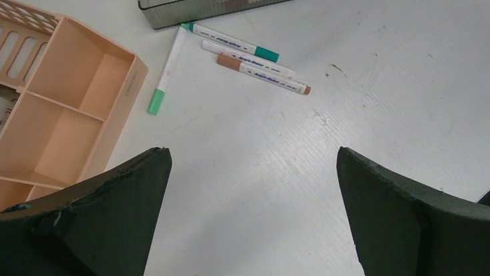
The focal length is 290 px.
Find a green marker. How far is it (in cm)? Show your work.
Location: (158, 97)
Opposite edges: (151, 113), (184, 24)
Span in the image = sqrt((184 - 151)^2 + (113 - 24)^2) = 95 px
Physical span: about 12.3 cm
Distance = focal length * physical span / span in the image = 290 * 12.3 / 95 = 37.5 cm
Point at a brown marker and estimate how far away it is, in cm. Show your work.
Location: (232, 63)
Opposite edges: (217, 57), (309, 91)
Span in the image = sqrt((309 - 217)^2 + (91 - 57)^2) = 98 px
Physical span: about 12.3 cm
Distance = focal length * physical span / span in the image = 290 * 12.3 / 98 = 36.4 cm
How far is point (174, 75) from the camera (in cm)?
36.8
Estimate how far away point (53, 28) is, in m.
0.33
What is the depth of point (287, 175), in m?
0.35
